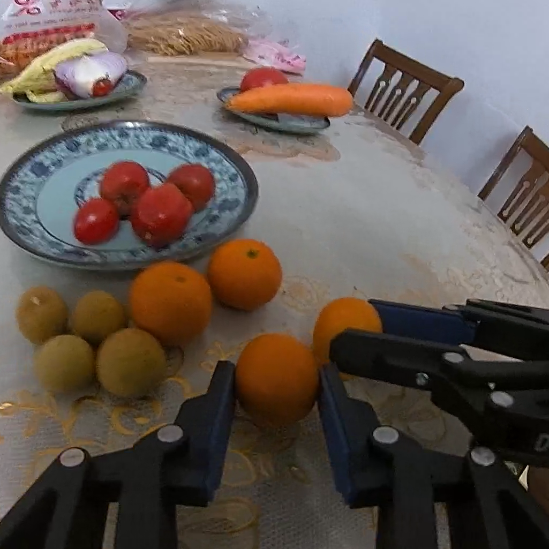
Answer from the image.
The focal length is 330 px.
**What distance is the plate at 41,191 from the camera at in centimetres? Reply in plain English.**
Roughly 17.1 centimetres.

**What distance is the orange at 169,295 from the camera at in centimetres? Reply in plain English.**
Roughly 12.2 centimetres.

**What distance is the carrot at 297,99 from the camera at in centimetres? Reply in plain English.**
Roughly 32.9 centimetres.

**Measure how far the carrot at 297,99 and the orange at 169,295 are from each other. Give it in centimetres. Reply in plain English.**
Straight line: 30.8 centimetres.

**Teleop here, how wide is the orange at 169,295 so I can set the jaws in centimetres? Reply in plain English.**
Close to 3.5 centimetres.

